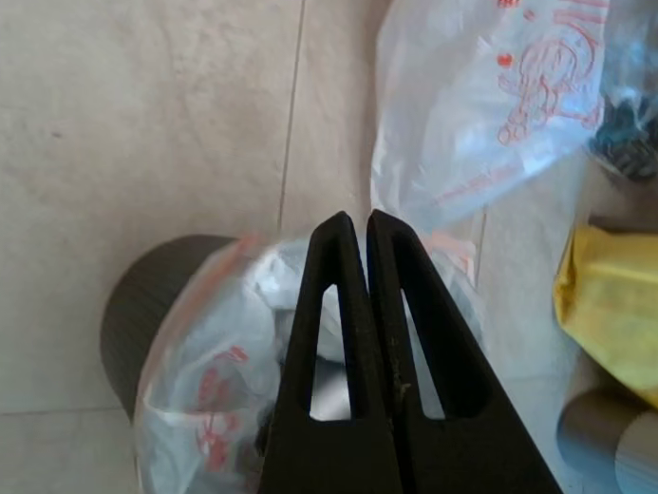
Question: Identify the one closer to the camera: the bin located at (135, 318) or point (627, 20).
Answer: The bin located at (135, 318)

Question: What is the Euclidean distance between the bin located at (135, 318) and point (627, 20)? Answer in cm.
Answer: 72.4 cm

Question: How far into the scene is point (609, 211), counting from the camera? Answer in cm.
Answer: 92.4 cm

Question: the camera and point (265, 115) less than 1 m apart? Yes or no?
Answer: Yes

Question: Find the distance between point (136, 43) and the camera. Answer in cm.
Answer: 56.6 cm

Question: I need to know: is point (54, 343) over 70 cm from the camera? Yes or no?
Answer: No

